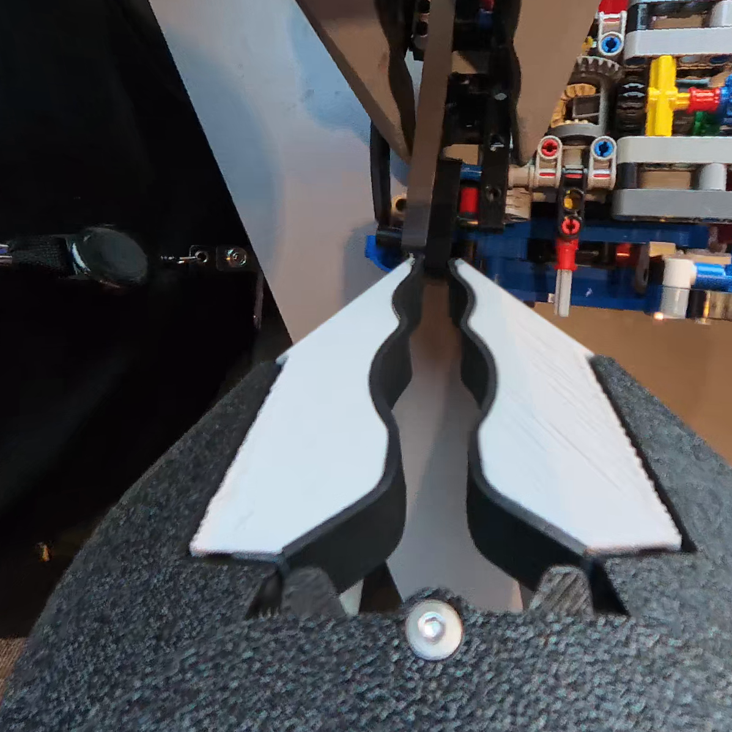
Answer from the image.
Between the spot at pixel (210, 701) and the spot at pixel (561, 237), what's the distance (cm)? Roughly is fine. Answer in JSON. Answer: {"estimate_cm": 14}
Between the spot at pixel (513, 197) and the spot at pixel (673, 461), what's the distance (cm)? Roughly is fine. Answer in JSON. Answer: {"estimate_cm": 10}
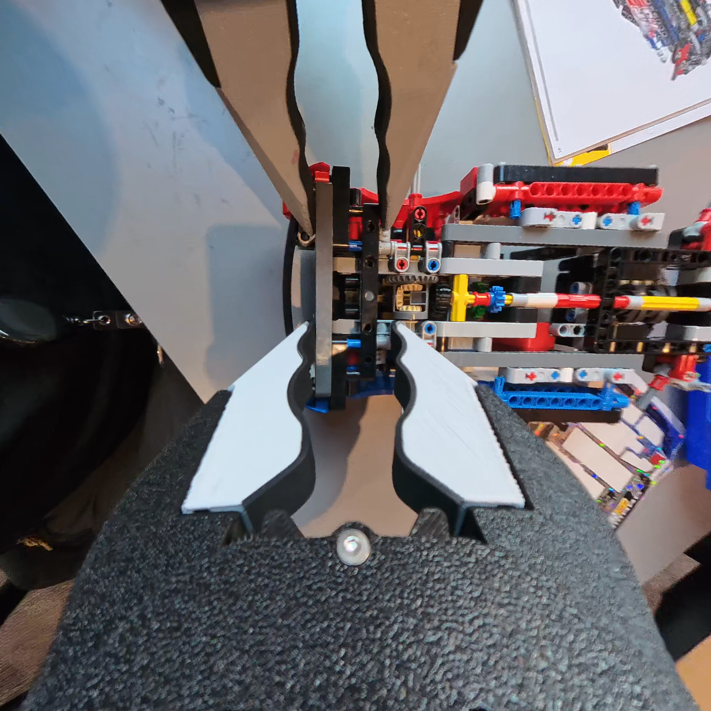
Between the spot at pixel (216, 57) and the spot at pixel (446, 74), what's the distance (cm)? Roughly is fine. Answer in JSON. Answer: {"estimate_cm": 7}
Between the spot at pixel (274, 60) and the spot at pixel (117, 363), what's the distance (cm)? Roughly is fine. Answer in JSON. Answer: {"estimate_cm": 22}
